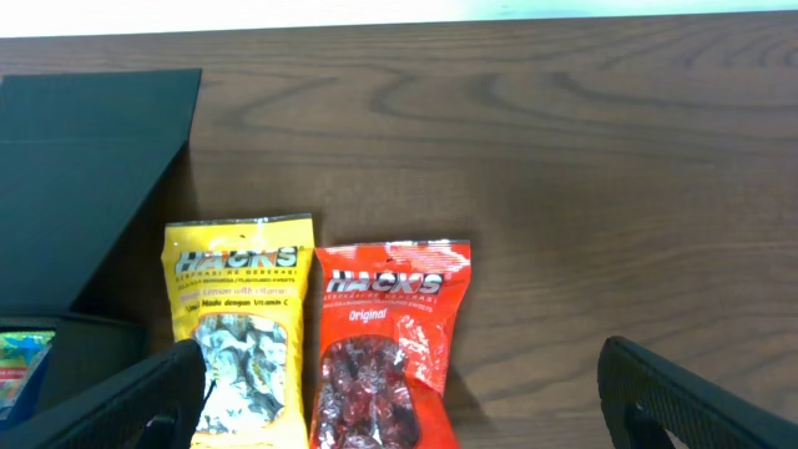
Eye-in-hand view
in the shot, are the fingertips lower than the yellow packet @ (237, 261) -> Yes
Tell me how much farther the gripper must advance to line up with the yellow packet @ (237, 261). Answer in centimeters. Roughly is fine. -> Roughly 19 cm
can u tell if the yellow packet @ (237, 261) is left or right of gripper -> Left
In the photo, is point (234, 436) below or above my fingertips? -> Below
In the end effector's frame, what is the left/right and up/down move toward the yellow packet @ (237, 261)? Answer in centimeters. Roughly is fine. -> Left 12 cm; down 8 cm
